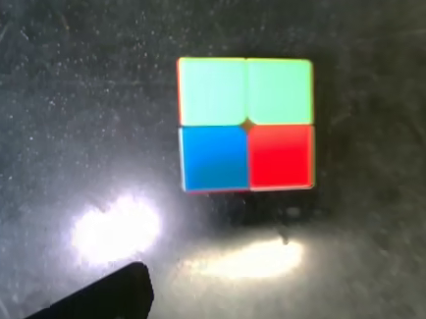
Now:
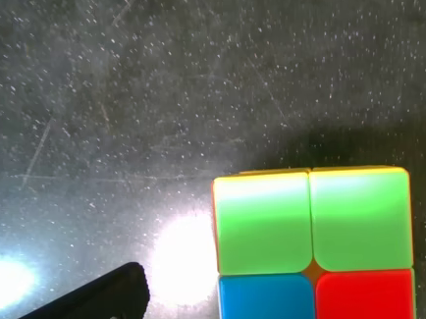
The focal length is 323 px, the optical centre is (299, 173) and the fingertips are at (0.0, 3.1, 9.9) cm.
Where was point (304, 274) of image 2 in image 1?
[240, 126]
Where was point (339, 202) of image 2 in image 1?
[265, 79]
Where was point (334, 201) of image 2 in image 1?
[262, 79]
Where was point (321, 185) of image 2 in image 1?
[254, 67]
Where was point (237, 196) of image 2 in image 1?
[195, 72]
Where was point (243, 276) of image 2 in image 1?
[199, 126]
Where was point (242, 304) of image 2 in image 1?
[198, 147]
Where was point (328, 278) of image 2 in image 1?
[256, 129]
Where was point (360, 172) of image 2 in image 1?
[280, 60]
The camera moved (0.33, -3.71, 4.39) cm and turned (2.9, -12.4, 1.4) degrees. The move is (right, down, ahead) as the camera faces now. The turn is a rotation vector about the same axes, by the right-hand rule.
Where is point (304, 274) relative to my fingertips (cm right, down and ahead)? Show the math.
Same point in image 1: (240, 126)
Lens distortion: small
With the camera's turn undone = (240, 126) rotated by (-2.9, 12.4, -1.4) degrees = (310, 144)
Parallax in y = 144 − 274 = -130 px
Pixels from centre = 144 − 173 = -29 px
Depth = (focal length × move down − pixels from centre × move ahead) ÷ parallax = (323 × (-3.71) − (-29) × 4.39) ÷ (-130) = (-1198.33 − (-127.31)) ÷ (-130) = -1071.02 ÷ (-130) = 8.2 cm
Right of the camera = (x − centre x) × depth ÷ focal length = (304 − 299) × 8.2 ÷ 323 = 0.1 cm
Down from the camera = (y − centre y) × depth ÷ focal length = (274 − 173) × 8.2 ÷ 323 = 2.6 cm
From the fingertips = (right, down, depth) − fingertips = (0.1, 2.6, 8.2) − (0.0, 3.1, 9.9) = (0.1, -0.5, -1.7) cm
Between the fingers? maybe
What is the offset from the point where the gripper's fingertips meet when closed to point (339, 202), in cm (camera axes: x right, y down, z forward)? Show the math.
Same point in image 1: (265, 79)
Lens distortion: small
With the camera's turn undone = (265, 79) rotated by (-2.9, 12.4, -1.4) degrees = (333, 97)
Parallax in y = 97 − 202 = -105 px
Pixels from centre = 97 − 173 = -76 px
Depth = (focal length × move down − pixels from centre × move ahead) ÷ parallax = (323 × (-3.71) − (-76) × 4.39) ÷ (-105) = (-1198.33 − (-333.64)) ÷ (-105) = -864.69 ÷ (-105) = 8.2 cm
Right of the camera = (x − centre x) × depth ÷ focal length = (339 − 299) × 8.2 ÷ 323 = 1.0 cm
Down from the camera = (y − centre y) × depth ÷ focal length = (202 − 173) × 8.2 ÷ 323 = 0.7 cm
From the fingertips = (right, down, depth) − fingertips = (1.0, 0.7, 8.2) − (0.0, 3.1, 9.9) = (1.0, -2.4, -1.7) cm
Between the fingers? no
